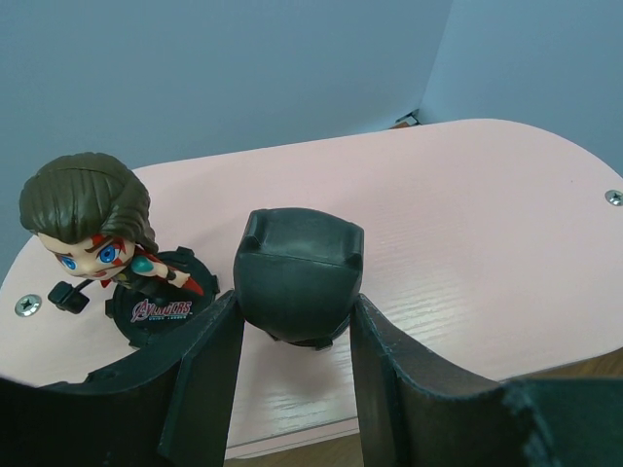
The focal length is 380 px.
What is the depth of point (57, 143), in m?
0.447
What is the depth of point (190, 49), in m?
0.452
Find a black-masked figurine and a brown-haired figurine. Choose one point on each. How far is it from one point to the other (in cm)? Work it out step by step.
Black-masked figurine: pixel (299, 273), depth ≈ 11.7 cm
Brown-haired figurine: pixel (92, 229), depth ≈ 13.0 cm
Difference across the image ≈ 7.3 cm
Depth difference = 13.0 - 11.7 = 1.3 cm
Distance = sqrt(difference across the image^2 + depth difference^2) = sqrt(7.3^2 + 1.3^2) = 7.4 cm
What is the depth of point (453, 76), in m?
0.714
